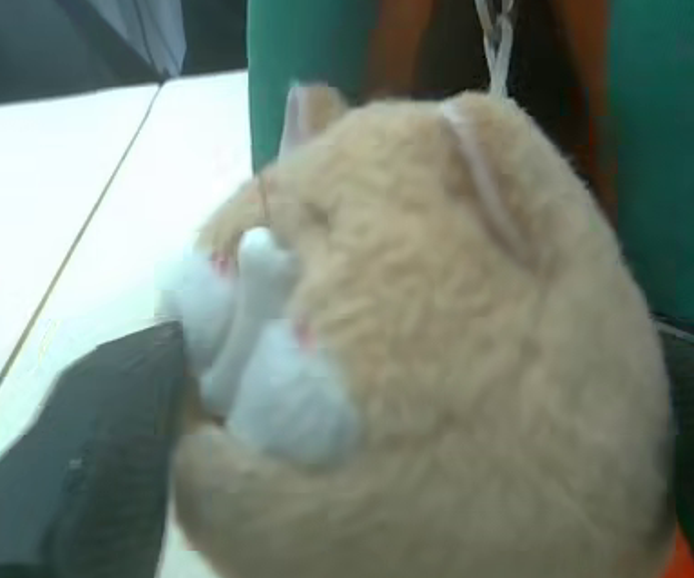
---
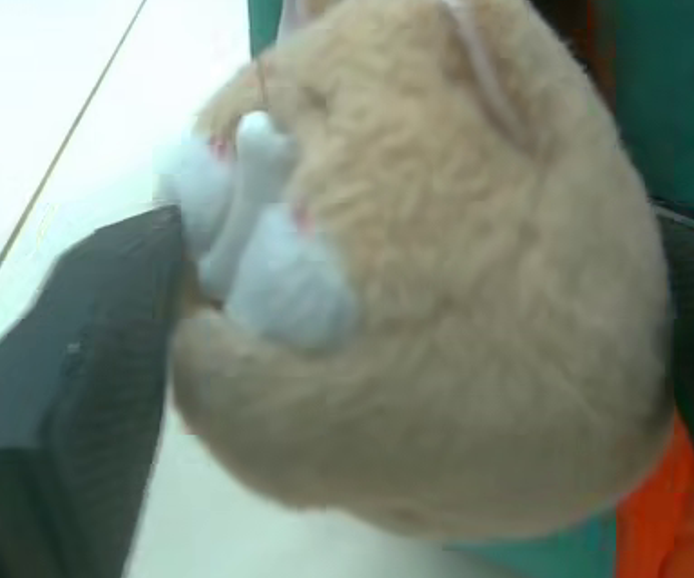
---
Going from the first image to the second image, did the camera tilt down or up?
down
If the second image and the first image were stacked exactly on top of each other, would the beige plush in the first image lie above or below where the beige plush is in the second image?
below
